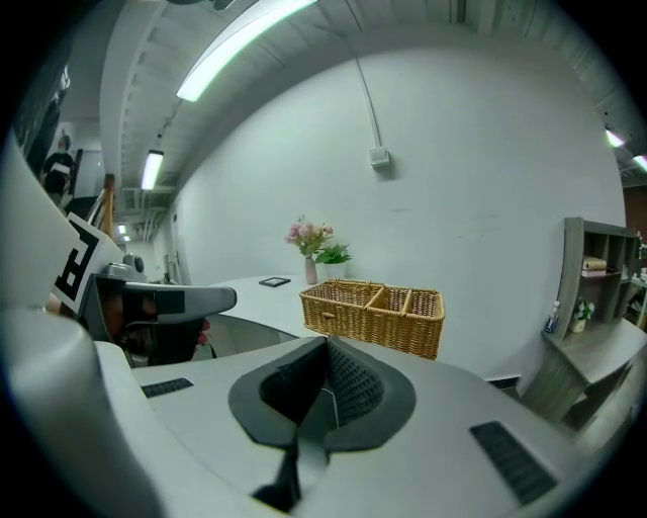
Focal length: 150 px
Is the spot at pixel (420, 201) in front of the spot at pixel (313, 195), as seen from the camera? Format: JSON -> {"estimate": true}
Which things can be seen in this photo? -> A wicker basket, pink flowers in a vase, a green potted plant, a white table, a grey shelf unit, ceiling lights and a dark gripper are in view.
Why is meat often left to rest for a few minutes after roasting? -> Resting helps the meat keep more of its juices when it is cut.
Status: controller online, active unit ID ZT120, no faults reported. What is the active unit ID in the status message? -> The active unit ID is ZT120.
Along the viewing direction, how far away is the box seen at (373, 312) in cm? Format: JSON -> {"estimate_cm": 26.4}
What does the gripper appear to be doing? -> Facing a basket on a table, perhaps about to reach for it
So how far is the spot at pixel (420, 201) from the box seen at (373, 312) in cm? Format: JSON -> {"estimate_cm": 63.1}
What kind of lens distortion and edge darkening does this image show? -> Fisheye curvature with black corners
